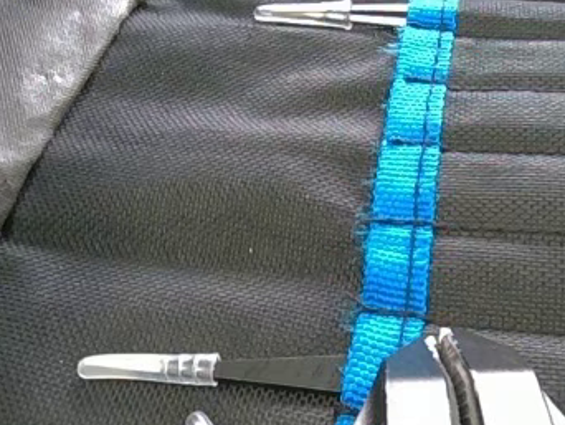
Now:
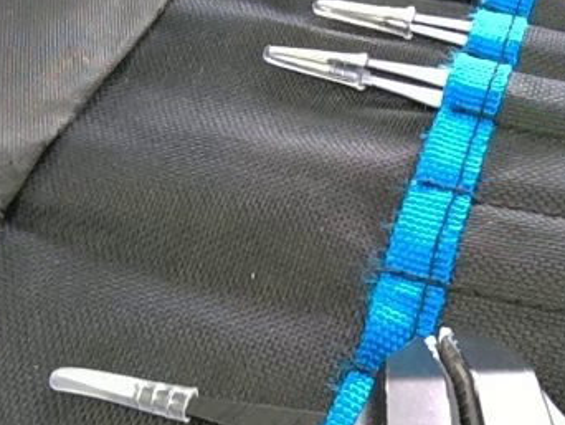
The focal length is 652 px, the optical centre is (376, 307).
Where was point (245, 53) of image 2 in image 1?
[202, 55]
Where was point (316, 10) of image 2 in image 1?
[257, 16]
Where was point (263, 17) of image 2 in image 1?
[213, 23]
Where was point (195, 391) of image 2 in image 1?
[218, 356]
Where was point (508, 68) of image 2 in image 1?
[450, 35]
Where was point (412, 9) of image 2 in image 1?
[348, 0]
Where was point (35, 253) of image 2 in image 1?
[38, 262]
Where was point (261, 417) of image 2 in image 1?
[285, 367]
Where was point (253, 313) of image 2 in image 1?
[258, 281]
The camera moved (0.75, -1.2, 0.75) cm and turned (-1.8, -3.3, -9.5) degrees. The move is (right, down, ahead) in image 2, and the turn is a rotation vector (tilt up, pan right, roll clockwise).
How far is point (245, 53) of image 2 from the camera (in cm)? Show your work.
Same point in image 1: (202, 55)
Lens distortion: small
With the camera's turn undone = (202, 55) rotated by (1.8, 3.3, 9.5) degrees = (285, 12)
Parallax in y = 12 - 53 = -41 px
Pixels from centre = 12 - 307 = -295 px
Depth = (focal length * move down - pixels from centre * move ahead) / parallax = (652 * (-1.2) - (-295) * 0.75) / (-41) = (-782.4 - (-221.25)) / (-41) = -561.15 / (-41) = 13.7 cm
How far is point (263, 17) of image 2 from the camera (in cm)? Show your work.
Same point in image 1: (213, 23)
Lens distortion: small
With the camera's turn undone = (213, 23) rotated by (1.8, 3.3, 9.5) degrees = (301, -19)
Parallax in x = 301 - 263 = 38 px
Pixels from centre = 301 - 376 = -75 px
Depth = (focal length * move right - pixels from centre * move ahead) / parallax = (652 * 0.75 - (-75) * 0.75) / 38 = (489 - (-56.25)) / 38 = 545.25 / 38 = 14.3 cm
